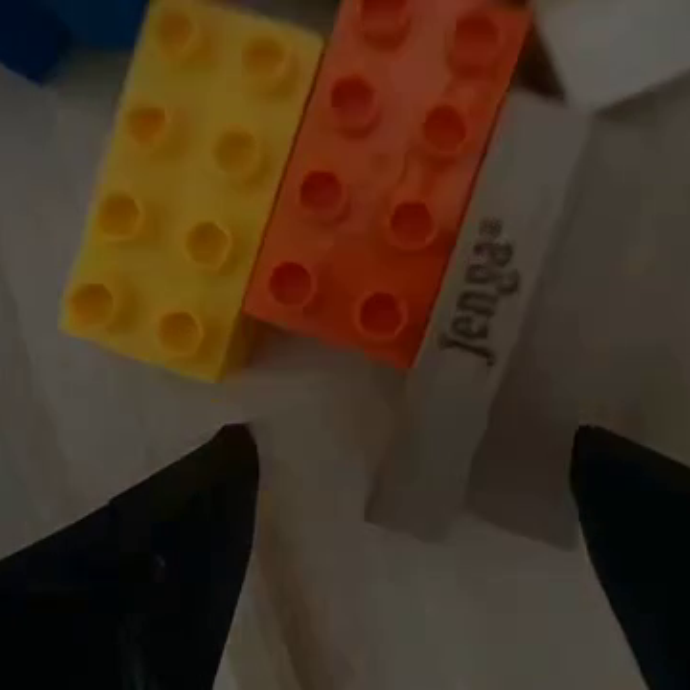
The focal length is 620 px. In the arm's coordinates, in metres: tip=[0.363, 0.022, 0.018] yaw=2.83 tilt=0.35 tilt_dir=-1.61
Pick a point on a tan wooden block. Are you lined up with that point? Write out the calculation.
Tan wooden block: pixel (487, 365)
Going straight down, the gripper lands at: (425, 459)
Error right in the picture: about 0.010 m
Error up in the picture: about 0.017 m
Picture right, in the arm's axes = (cos(yaw), sin(yaw)) = (cos(2.83), sin(2.83)) = (-0.952, 0.307)
Picture up, in the arm's axes = (-sin(yaw), cos(yaw)) = (-0.307, -0.952)
Move = error right * picture right + error up * picture up = 0.010 * (-0.952, 0.307) + 0.017 * (-0.307, -0.952) = (-0.015, -0.013) m
Goal = tip + move = (0.363, 0.022) + (-0.015, -0.013) = (0.348, 0.009) m
Distance to move = sqrt((-0.015)^2 + (-0.013)^2) = 0.01985 m
Lined up (within 0.02 m)? 0.01985 < 0.02, so yes
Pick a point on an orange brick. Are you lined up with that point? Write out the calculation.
Orange brick: pixel (391, 163)
Going straight down, the gripper lands at: (425, 459)
Error right in the picture: about -0.006 m
Error up in the picture: about 0.051 m
Picture right, in the arm's axes = (cos(yaw), sin(yaw)) = (cos(2.83), sin(2.83)) = (-0.952, 0.307)
Picture up, in the arm's axes = (-sin(yaw), cos(yaw)) = (-0.307, -0.952)
Move = error right * picture right + error up * picture up = -0.006 * (-0.952, 0.307) + 0.051 * (-0.307, -0.952) = (-0.010, -0.050) m
Goal = tip + move = (0.363, 0.022) + (-0.010, -0.050) = (0.353, -0.028) m
Distance to move = sqrt((-0.010)^2 + (-0.050)^2) = 0.051 m
Lined up (within 0.02 m)? 0.051 >= 0.02, so no
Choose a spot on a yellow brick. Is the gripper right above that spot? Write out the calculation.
Yellow brick: pixel (183, 192)
Going straight down, the gripper lands at: (425, 459)
Error right in the picture: about -0.043 m
Error up in the picture: about 0.047 m
Picture right, in the arm's axes = (cos(yaw), sin(yaw)) = (cos(2.83), sin(2.83)) = (-0.952, 0.307)
Picture up, in the arm's axes = (-sin(yaw), cos(yaw)) = (-0.307, -0.952)
Move = error right * picture right + error up * picture up = -0.043 * (-0.952, 0.307) + 0.047 * (-0.307, -0.952) = (0.027, -0.058) m
Goal = tip + move = (0.363, 0.022) + (0.027, -0.058) = (0.390, -0.036) m
Distance to move = sqrt(0.027^2 + (-0.058)^2) = 0.064 m
Lined up (within 0.02 m)? 0.064 >= 0.02, so no
